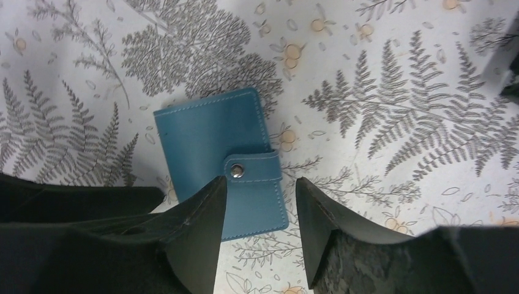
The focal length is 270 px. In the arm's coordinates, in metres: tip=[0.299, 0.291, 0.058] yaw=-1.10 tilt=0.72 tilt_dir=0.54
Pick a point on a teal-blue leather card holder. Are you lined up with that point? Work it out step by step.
Teal-blue leather card holder: pixel (213, 134)
Where the gripper would land, going straight down: (264, 169)
Gap right in the image ≈ -0.035 m
Gap up in the image ≈ 0.024 m
Image right, in the arm's axes = (cos(yaw), sin(yaw)) = (cos(-1.10), sin(-1.10)) = (0.454, -0.891)
Image up, in the arm's axes = (-sin(yaw), cos(yaw)) = (0.891, 0.454)
Move = gap right × image right + gap up × image up = -0.035 × (0.454, -0.891) + 0.024 × (0.891, 0.454) = (0.005, 0.042) m
Goal = tip + move = (0.299, 0.291) + (0.005, 0.042) = (0.304, 0.333) m
Length of the move = √(0.005² + 0.042²) = 0.042 m
Lined up (within 0.02 m)? 0.042 ≥ 0.02, so no
